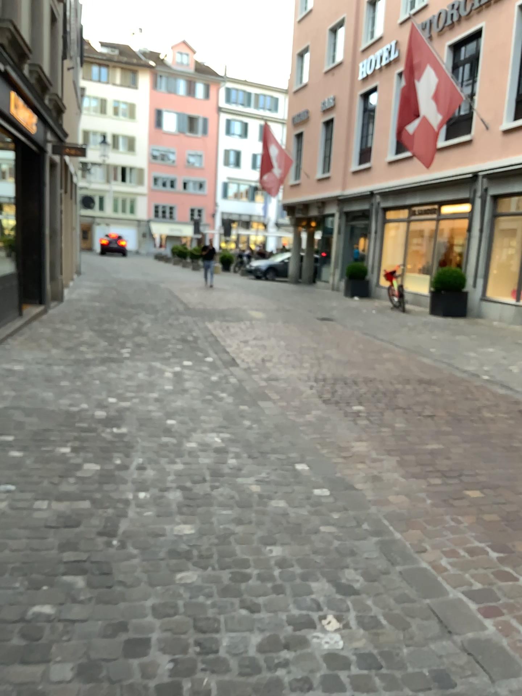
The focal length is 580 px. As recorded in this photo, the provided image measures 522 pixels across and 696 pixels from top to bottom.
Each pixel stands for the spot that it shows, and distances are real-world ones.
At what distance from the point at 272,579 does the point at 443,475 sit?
5.46ft

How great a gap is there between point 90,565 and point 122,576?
16cm

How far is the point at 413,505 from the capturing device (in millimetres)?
3205

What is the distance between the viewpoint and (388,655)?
2.00 m

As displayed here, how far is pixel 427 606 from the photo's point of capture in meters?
2.30

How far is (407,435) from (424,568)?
1.96 metres

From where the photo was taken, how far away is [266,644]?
199 centimetres

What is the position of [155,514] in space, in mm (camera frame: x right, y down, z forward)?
(-523, 865, 2916)

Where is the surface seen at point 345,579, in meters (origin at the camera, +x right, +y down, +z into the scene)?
(0.36, 1.00, 2.44)

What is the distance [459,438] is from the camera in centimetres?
441

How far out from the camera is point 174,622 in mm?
2074

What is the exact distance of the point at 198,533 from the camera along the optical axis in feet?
9.02

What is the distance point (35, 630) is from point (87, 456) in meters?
1.70

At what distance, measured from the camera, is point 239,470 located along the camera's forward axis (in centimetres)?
359

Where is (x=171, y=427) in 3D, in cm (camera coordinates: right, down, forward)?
(-66, 64, 433)

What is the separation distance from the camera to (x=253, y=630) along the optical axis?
2.06 meters

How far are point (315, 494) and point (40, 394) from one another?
2.69 meters
